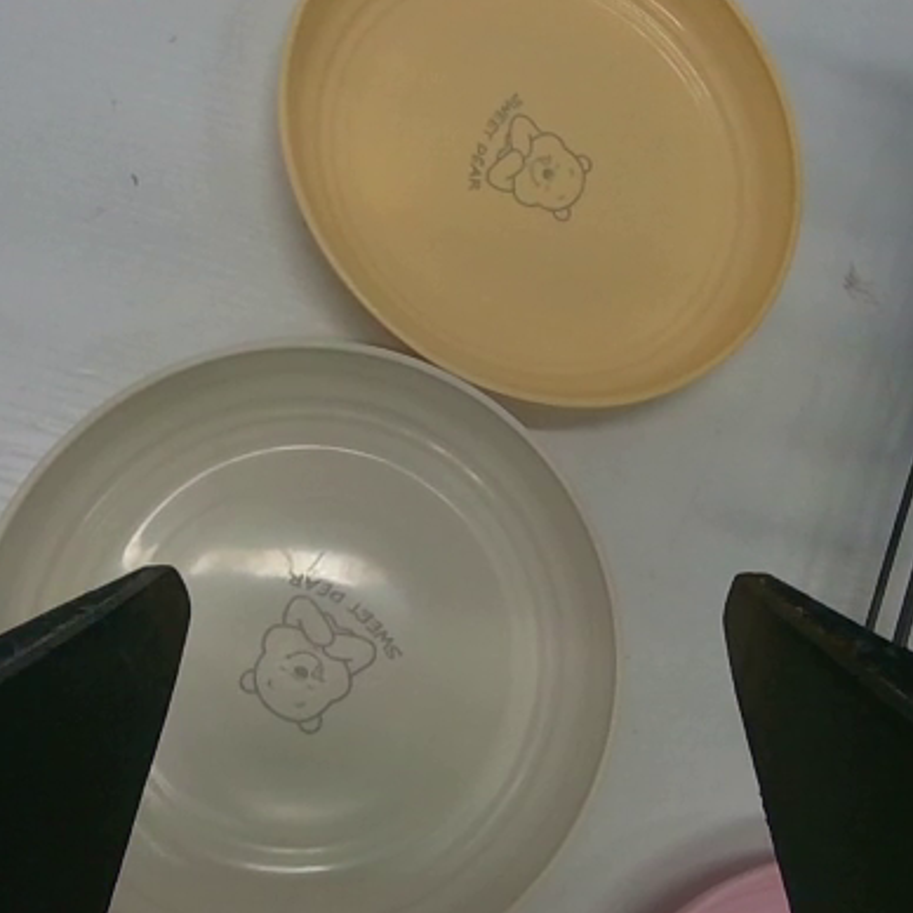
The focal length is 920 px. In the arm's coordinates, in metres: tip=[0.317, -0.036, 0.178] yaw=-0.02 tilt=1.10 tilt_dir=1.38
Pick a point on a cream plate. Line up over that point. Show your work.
Cream plate: pixel (290, 657)
Spot straight below the gripper: (316, 624)
Error right in the image: about -0.008 m
Error up in the image: about -0.011 m
Image right, in the arm's axes = (cos(yaw), sin(yaw)) = (cos(-0.02), sin(-0.02)) = (1.000, -0.020)
Image up, in the arm's axes = (-sin(yaw), cos(yaw)) = (0.020, 1.000)
Move = error right * image right + error up * image up = -0.008 * (1.000, -0.020) + (-0.011) * (0.020, 1.000) = (-0.008, -0.011) m
Goal = tip + move = (0.317, -0.036) + (-0.008, -0.011) = (0.309, -0.047) m
Length of the move = sqrt((-0.008)^2 + (-0.011)^2) = 0.014 m
Lined up already (within 0.02 m)? 0.014 < 0.02, so yes
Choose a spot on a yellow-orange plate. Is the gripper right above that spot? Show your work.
Yellow-orange plate: pixel (535, 140)
Spot straight below the gripper: (316, 624)
Error right in the image: about 0.074 m
Error up in the image: about 0.183 m
Image right, in the arm's axes = (cos(yaw), sin(yaw)) = (cos(-0.02), sin(-0.02)) = (1.000, -0.020)
Image up, in the arm's axes = (-sin(yaw), cos(yaw)) = (0.020, 1.000)
Move = error right * image right + error up * image up = 0.074 * (1.000, -0.020) + 0.183 * (0.020, 1.000) = (0.078, 0.182) m
Goal = tip + move = (0.317, -0.036) + (0.078, 0.182) = (0.395, 0.146) m
Length of the move = sqrt(0.078^2 + 0.182^2) = 0.198 m
Lined up (within 0.02 m)? 0.198 >= 0.02, so no
